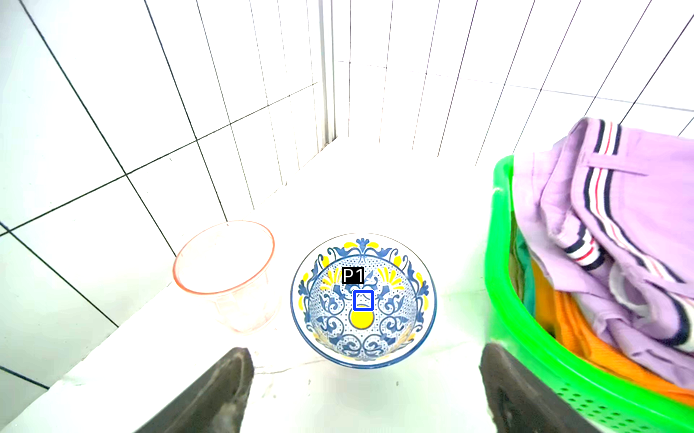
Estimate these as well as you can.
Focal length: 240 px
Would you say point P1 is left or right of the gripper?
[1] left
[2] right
2
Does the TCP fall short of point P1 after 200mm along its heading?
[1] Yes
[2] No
2
